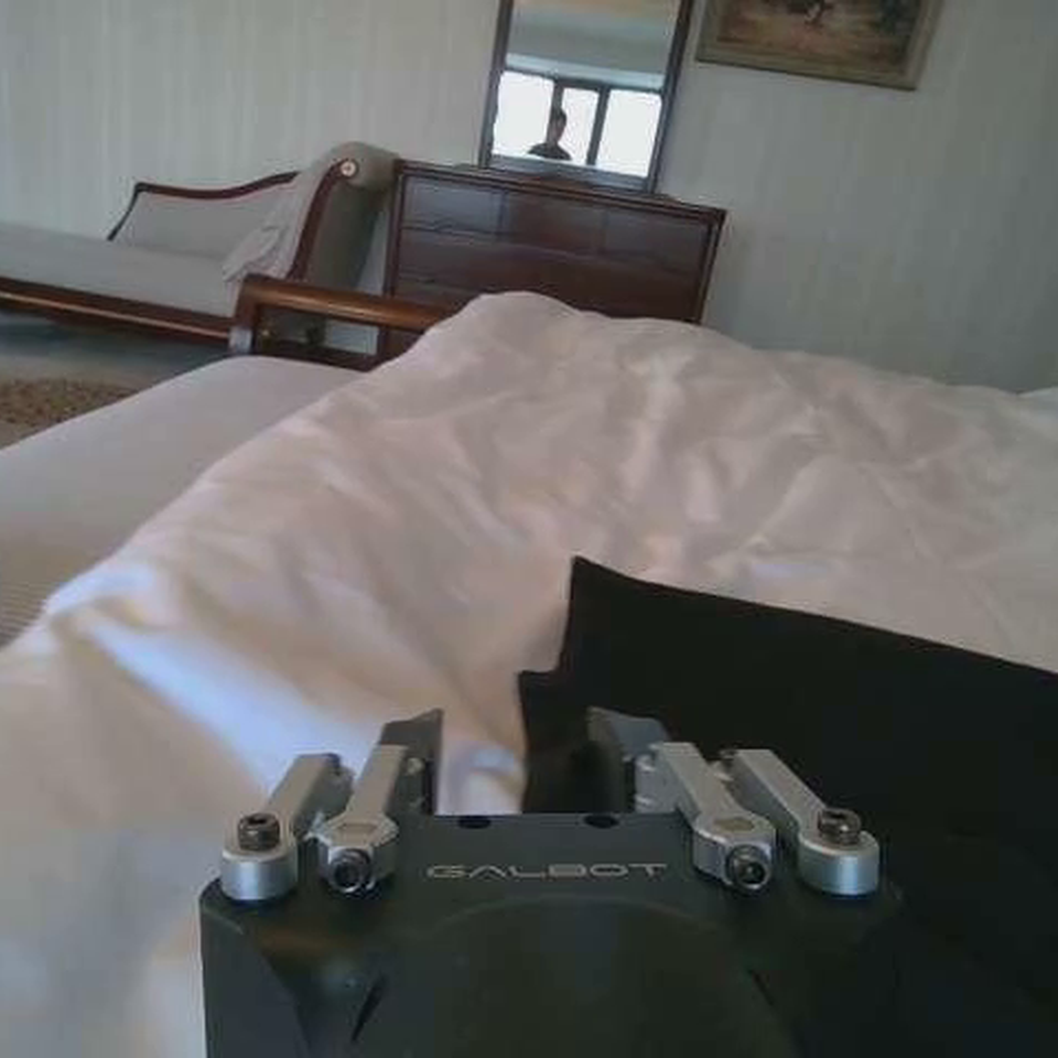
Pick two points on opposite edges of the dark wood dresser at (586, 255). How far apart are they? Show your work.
Physical span ≈ 115.0 cm
Edge pixels: (390, 227), (711, 273)
Span in pixels = √((711 − 390)² + (273 − 227)²) = 324 px
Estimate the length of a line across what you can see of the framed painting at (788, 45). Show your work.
Physical span ≈ 80.3 cm
Edge pixels: (699, 45), (926, 45)
Span in pixels = 926 − 699 = 227 px
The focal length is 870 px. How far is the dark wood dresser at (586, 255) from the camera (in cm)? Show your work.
Depth = focal length × physical span ÷ span in pixels = 870 × 115.0 ÷ 324 = 308.8 cm
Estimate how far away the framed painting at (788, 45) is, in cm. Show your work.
Depth = focal length × physical span ÷ span in pixels = 870 × 80.3 ÷ 227 = 307.8 cm
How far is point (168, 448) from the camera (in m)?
1.101
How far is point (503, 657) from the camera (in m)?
0.396
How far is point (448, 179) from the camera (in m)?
3.043
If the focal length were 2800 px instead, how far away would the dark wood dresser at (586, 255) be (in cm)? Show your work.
Depth = focal length × physical span ÷ span in pixels = 2800 × 115.0 ÷ 324 = 993.8 cm
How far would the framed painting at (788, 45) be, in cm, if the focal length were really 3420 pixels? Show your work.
Depth = focal length × physical span ÷ span in pixels = 3420 × 80.3 ÷ 227 = 1209.8 cm
